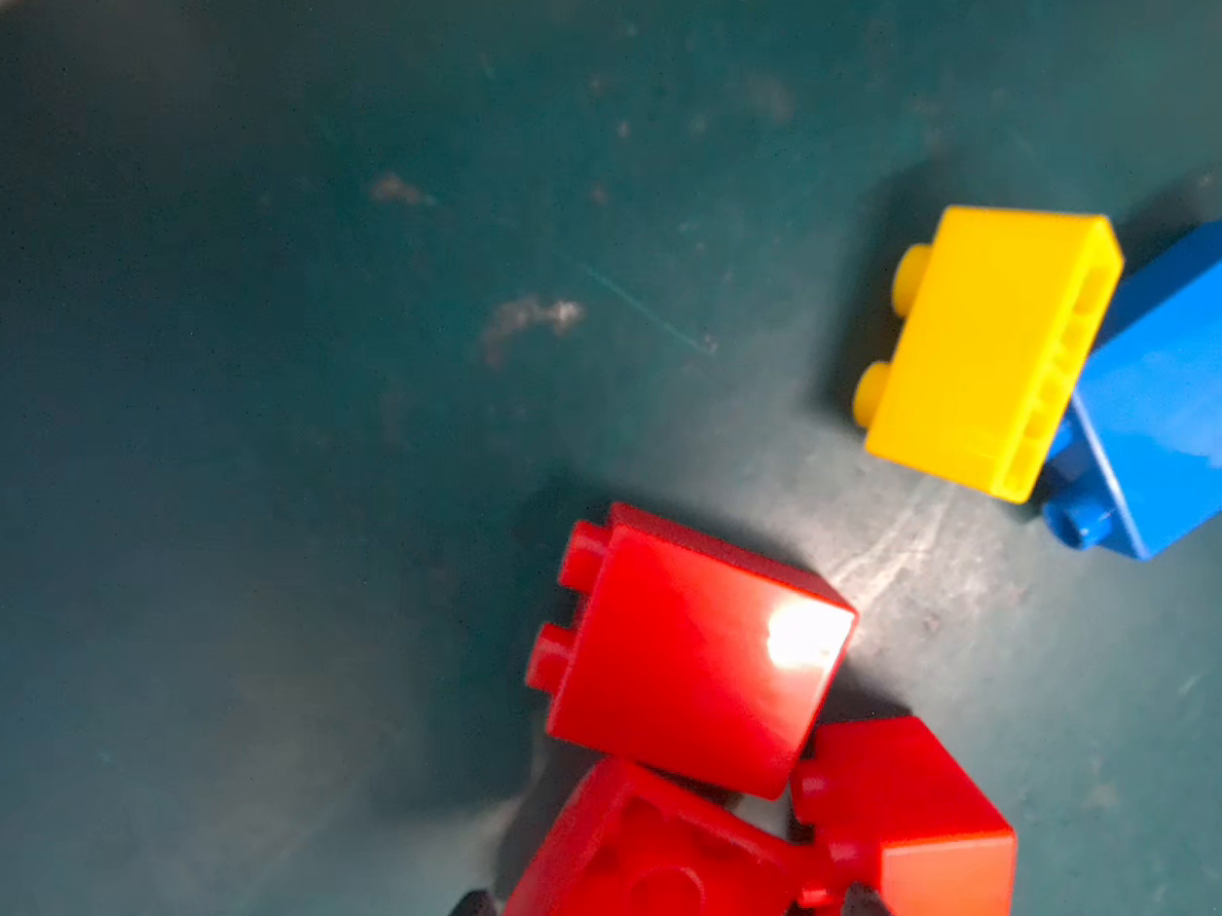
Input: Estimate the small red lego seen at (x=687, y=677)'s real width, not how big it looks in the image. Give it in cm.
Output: I'd say 3.9 centimeters.
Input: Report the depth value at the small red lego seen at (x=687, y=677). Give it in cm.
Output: 9.7 centimeters or so.
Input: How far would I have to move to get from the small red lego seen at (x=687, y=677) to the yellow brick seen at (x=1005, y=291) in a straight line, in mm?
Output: They're about 64 millimeters apart.
